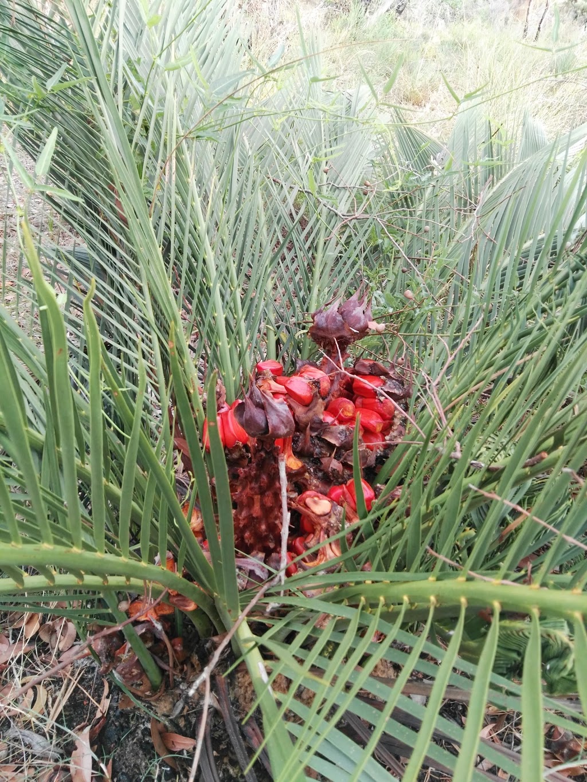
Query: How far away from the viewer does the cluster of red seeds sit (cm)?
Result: ~80.1 centimetres.
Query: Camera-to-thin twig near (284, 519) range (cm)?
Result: ~70.0 centimetres.
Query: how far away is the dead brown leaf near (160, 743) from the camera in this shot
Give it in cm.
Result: ~88.5 centimetres.
